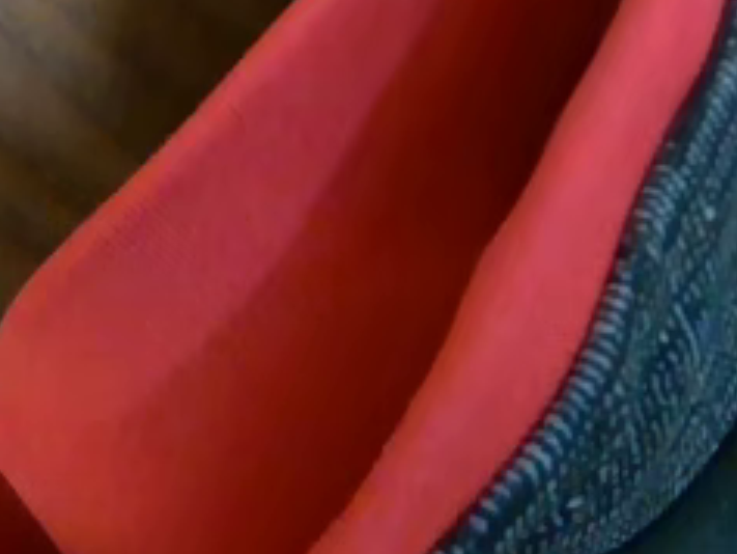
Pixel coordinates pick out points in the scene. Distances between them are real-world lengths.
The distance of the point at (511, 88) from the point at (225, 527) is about 0.046 m.
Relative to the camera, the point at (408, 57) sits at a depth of 0.094 m.
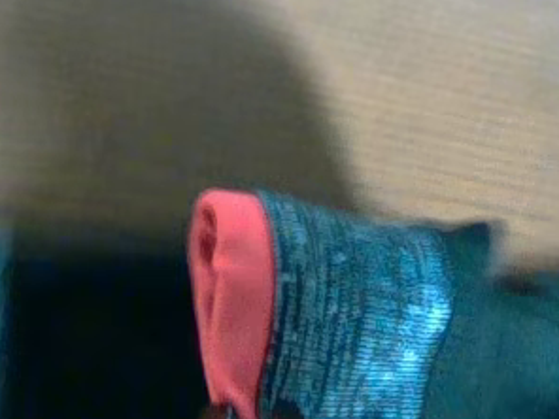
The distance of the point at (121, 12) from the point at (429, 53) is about 0.154 m.
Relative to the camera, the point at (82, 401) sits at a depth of 0.234 m.
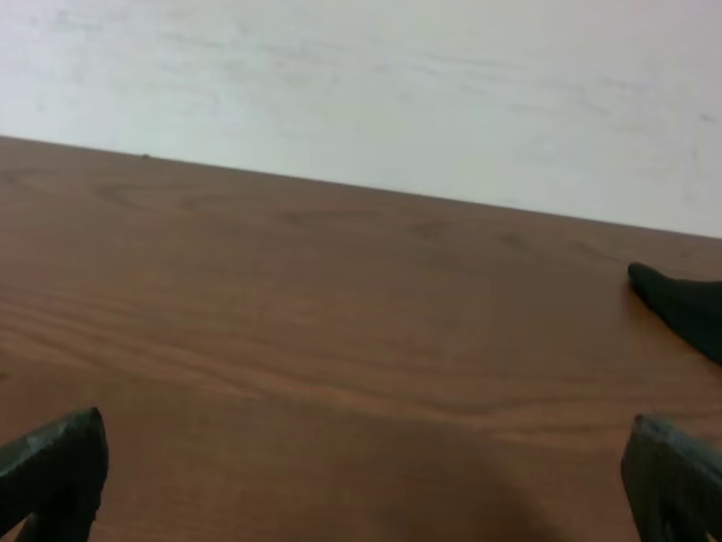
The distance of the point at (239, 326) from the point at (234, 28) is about 0.345 m.
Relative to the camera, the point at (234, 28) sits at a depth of 0.552 m.
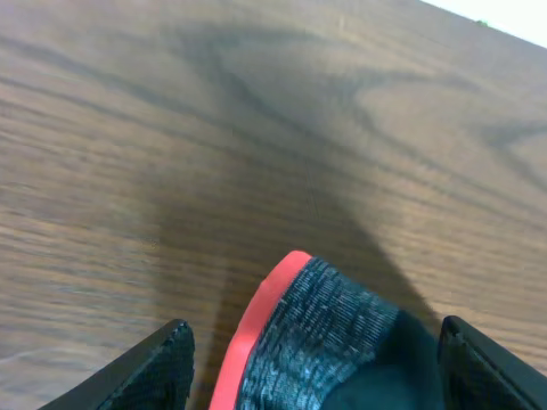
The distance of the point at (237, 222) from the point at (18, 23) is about 0.146 m.
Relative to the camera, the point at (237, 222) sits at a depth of 0.187 m.
